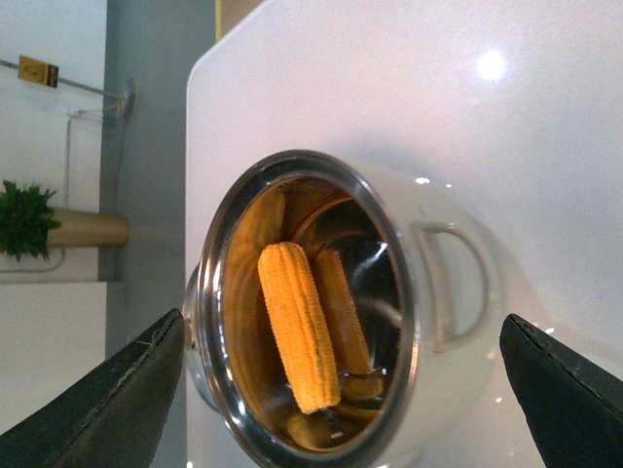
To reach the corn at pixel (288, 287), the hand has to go left.
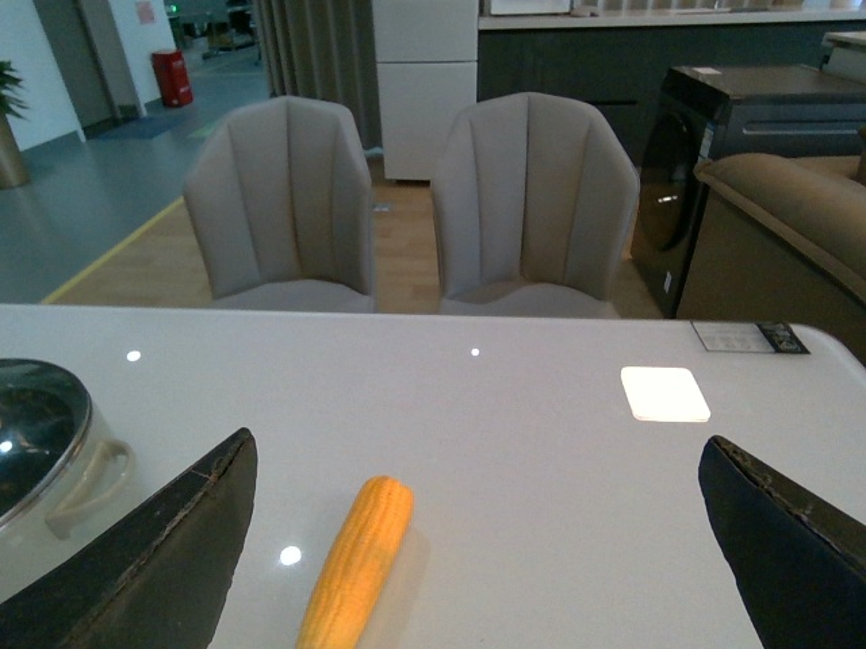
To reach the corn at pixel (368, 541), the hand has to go left.
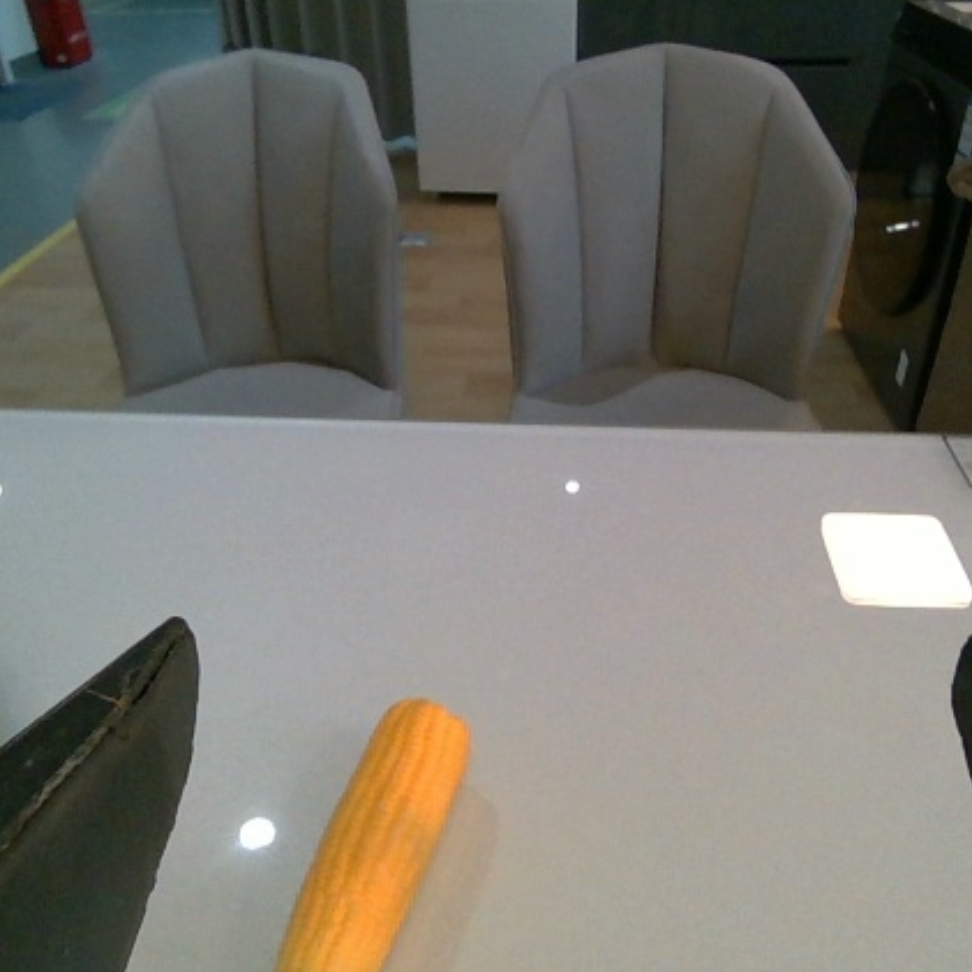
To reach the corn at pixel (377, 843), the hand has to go left.
